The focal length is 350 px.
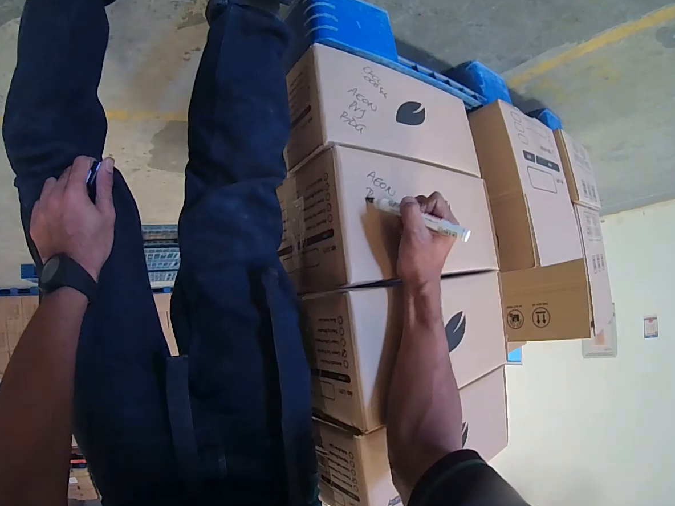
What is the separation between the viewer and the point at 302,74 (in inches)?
19.37

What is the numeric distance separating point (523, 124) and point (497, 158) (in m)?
0.15

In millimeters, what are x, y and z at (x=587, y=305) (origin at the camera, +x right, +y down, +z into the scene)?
(708, 149, 806)

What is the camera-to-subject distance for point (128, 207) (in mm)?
356

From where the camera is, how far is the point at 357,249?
43.3cm

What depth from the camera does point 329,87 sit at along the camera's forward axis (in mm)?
463

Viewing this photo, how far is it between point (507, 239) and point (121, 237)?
0.67 meters

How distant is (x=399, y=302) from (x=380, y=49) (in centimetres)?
42.6

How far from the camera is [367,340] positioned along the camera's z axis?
0.42 meters

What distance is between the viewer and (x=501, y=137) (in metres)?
0.66

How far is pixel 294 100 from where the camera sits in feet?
1.68

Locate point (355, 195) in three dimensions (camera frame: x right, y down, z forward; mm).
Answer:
(23, -73, 442)

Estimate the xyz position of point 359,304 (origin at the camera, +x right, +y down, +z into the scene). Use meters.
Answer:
(0.026, 0.062, 0.420)

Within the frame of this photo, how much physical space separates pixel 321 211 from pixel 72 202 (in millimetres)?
308

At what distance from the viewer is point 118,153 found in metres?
1.03

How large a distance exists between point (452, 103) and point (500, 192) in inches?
8.27

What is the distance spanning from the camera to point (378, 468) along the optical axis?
0.40 m

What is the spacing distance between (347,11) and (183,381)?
1.982 feet
